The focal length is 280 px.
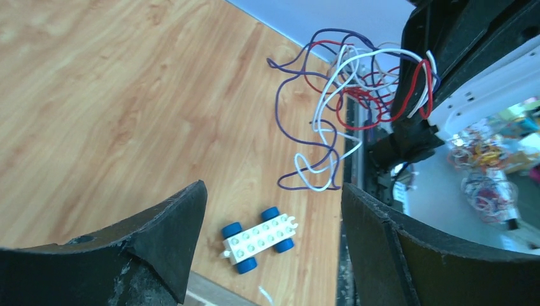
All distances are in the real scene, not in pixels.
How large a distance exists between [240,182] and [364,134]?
1.084ft

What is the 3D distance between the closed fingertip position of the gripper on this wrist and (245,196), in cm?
26.8

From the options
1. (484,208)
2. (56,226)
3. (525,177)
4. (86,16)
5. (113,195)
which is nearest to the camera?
(56,226)

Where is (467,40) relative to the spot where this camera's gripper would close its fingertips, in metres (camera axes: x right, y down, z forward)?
(0.114, -0.085, 0.010)

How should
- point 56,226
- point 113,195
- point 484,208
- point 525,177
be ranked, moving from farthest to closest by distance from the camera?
point 525,177 → point 484,208 → point 113,195 → point 56,226

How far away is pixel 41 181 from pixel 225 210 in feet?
0.70

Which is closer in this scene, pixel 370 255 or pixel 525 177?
pixel 370 255

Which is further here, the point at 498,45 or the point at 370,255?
the point at 498,45

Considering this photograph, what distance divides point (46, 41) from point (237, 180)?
0.33 m

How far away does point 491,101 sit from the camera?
0.40m

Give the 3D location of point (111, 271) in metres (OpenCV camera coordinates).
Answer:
(-0.037, 0.026, 0.062)

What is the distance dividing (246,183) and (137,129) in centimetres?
17.1

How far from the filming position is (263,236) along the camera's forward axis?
1.193 feet

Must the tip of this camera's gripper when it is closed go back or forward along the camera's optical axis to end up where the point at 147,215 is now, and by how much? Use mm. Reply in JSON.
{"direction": "back", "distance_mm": 54}

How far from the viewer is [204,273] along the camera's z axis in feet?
1.10

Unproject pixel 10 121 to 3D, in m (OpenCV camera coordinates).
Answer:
(-0.302, -0.039, 0.311)

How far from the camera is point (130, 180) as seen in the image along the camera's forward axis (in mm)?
344

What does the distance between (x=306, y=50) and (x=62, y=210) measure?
0.58 meters

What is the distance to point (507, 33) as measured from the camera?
15.5 centimetres

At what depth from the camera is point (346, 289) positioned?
1.385ft

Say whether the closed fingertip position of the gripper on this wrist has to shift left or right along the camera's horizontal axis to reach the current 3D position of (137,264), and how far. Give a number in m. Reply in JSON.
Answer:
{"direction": "left", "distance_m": 0.036}

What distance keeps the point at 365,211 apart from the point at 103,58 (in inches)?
17.47

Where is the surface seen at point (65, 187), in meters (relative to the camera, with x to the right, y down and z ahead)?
(-0.236, 0.036, 0.307)

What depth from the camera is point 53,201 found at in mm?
296

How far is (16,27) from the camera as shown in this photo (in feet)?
1.19

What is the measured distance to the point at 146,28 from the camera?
0.47m

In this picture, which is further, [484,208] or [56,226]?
[484,208]
